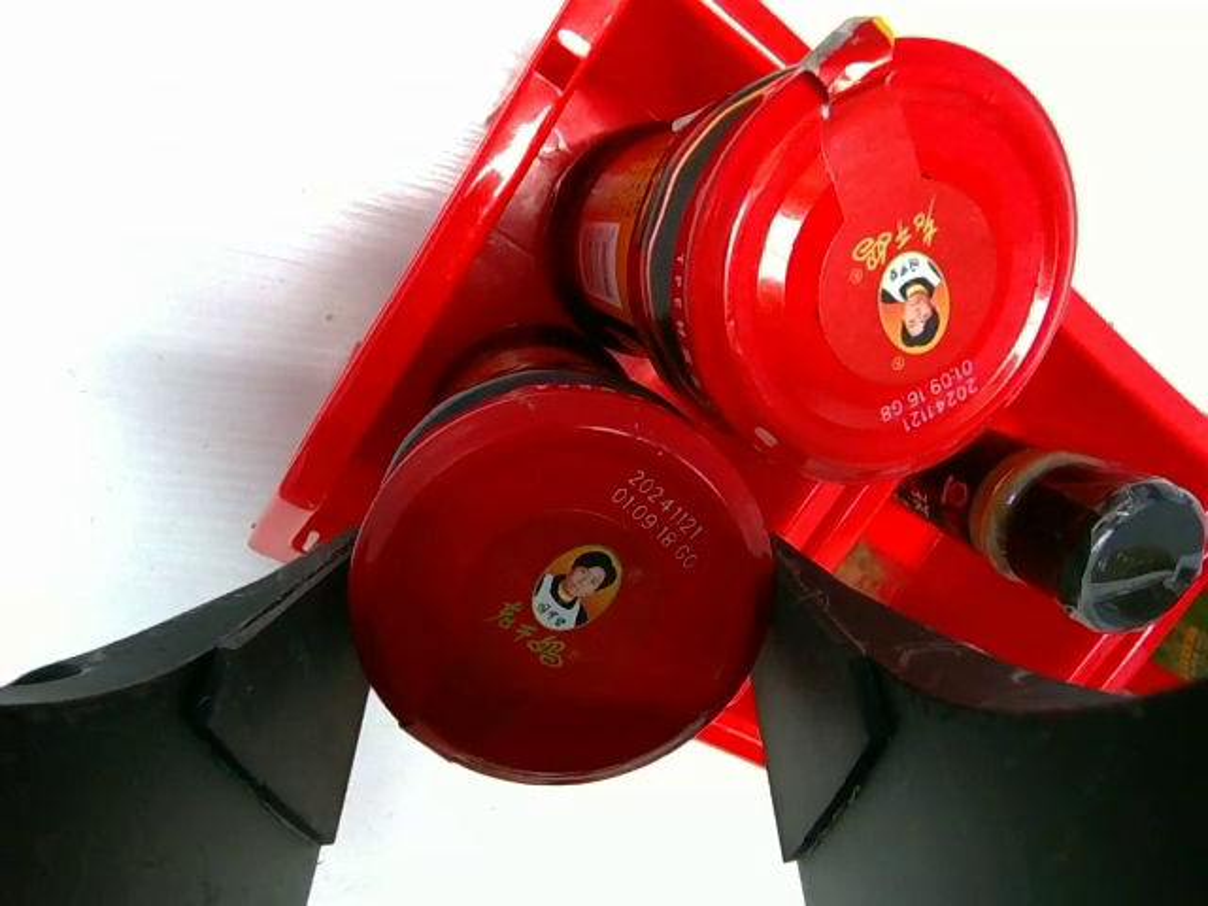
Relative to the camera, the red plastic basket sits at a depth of 185 mm.
